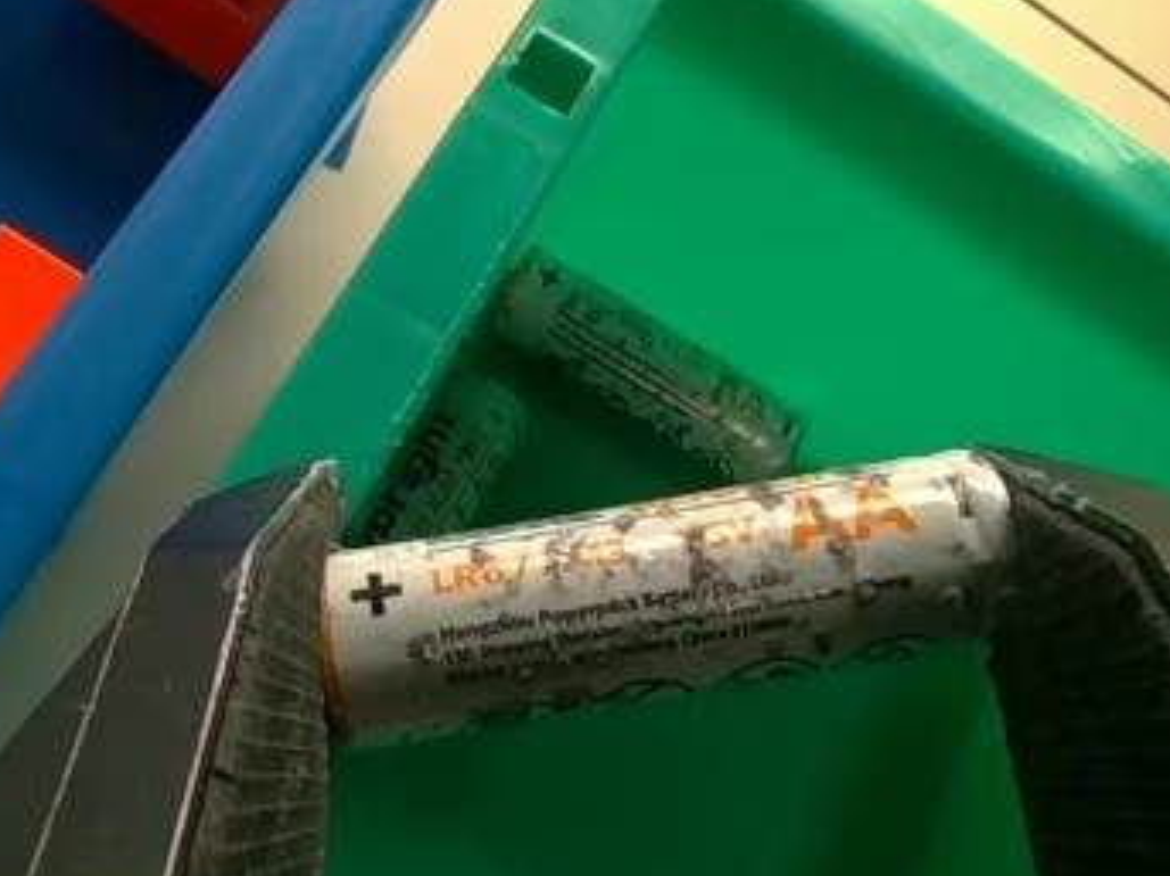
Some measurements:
Input: How wide does the hand have to open to take the battery near column 827, row 570 (millimeters)? Leave out the unit.
Output: 13
Input: So how long's the battery near column 827, row 570 (millimeters)? Leave out the unit.
Output: 46
Input: How far does the camera sit from the battery near column 827, row 570 (millimeters)? Leave out the unit.
Output: 91
